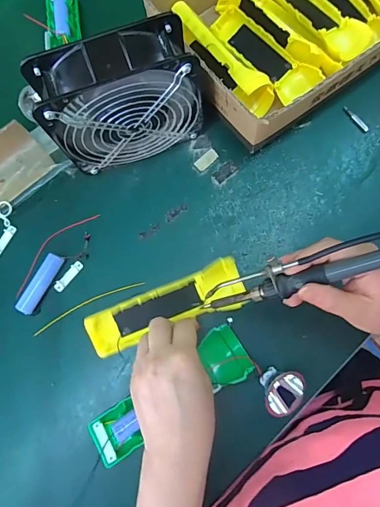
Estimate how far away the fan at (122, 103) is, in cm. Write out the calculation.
Endpoints: (32, 117), (196, 64)
Real size ≈ 17.8 cm
Apparent size = √((196 − 32)² + (117 − 64)²) = 172 px
Focal length ≈ 370 px
Depth = focal length × real size ÷ apparent size = 370 × 17.8 ÷ 172 = 38.3 cm
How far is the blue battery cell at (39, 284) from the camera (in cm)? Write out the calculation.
Endpoints: (57, 255), (21, 313)
Real size ≈ 7.3 cm
Apparent size = √((57 − 21)² + (313 − 255)²) = 68 px
Depth = focal length × real size ÷ apparent size = 370 × 7.3 ÷ 68 = 39.7 cm
